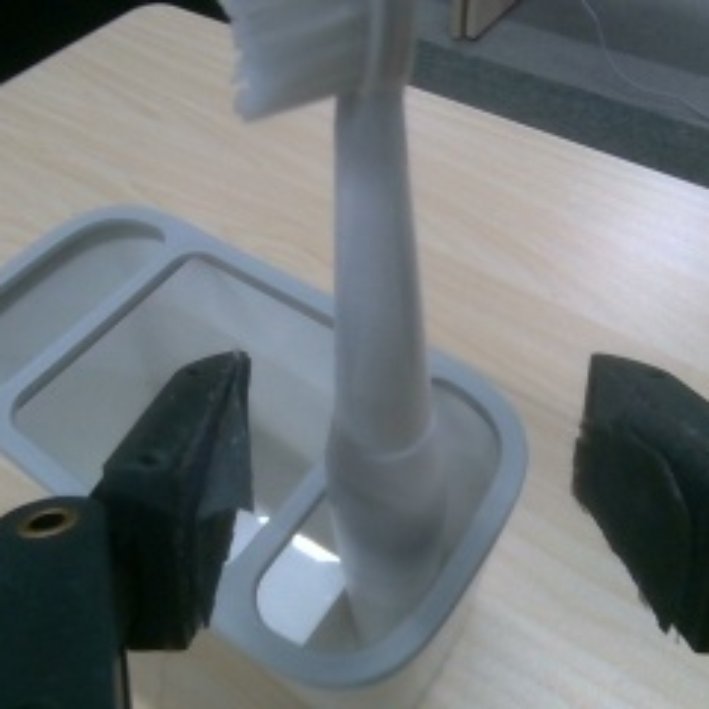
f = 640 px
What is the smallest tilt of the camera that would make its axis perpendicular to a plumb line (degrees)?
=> 55°
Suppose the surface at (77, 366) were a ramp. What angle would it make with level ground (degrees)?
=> 75°
